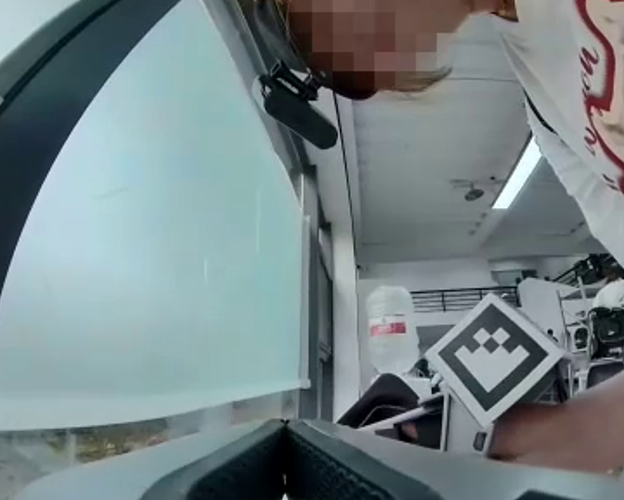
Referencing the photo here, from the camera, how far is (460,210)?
3.619 metres

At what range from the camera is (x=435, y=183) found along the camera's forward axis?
3134 millimetres

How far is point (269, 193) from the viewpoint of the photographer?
1.362 m

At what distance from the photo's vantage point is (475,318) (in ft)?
0.536

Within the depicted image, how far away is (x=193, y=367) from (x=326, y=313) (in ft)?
6.999

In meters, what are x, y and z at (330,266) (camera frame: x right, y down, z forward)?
(0.212, 0.188, 3.030)

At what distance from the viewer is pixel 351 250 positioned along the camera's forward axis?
317.1 centimetres

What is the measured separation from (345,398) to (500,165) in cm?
310.3

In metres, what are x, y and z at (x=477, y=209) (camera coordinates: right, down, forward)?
(2.370, -0.632, 3.530)

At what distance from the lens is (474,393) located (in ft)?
0.443

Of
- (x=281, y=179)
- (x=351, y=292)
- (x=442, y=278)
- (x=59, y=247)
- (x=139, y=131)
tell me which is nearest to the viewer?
(x=59, y=247)

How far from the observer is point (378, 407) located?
15.73 inches

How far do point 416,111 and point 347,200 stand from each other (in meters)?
1.182

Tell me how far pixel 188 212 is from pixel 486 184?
358.5 cm

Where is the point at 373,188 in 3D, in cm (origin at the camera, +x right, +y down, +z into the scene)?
(77.0, -77.6, 328.4)

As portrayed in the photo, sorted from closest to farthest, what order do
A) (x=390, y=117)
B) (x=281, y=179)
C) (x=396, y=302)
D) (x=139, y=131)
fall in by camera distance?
(x=139, y=131)
(x=396, y=302)
(x=281, y=179)
(x=390, y=117)

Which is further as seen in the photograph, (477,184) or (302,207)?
(477,184)

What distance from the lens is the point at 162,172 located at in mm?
552

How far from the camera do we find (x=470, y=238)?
4.276m

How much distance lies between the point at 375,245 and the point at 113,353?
14.933 ft

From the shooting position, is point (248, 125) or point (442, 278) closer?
point (248, 125)

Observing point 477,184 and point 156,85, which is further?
point 477,184

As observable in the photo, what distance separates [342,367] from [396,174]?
2.240m
